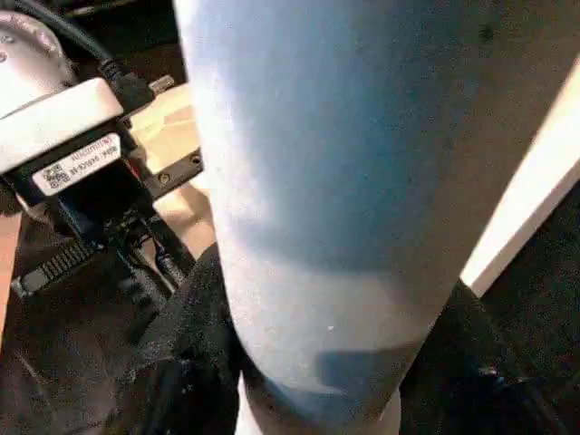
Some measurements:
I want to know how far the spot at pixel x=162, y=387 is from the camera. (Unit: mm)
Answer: 61 mm.
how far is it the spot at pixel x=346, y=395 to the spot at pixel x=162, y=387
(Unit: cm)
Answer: 4 cm.
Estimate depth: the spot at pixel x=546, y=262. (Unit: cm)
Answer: 19 cm.
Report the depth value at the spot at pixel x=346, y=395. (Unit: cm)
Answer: 8 cm.
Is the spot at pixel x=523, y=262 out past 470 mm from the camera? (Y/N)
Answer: N.
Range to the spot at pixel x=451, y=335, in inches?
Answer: 3 in.
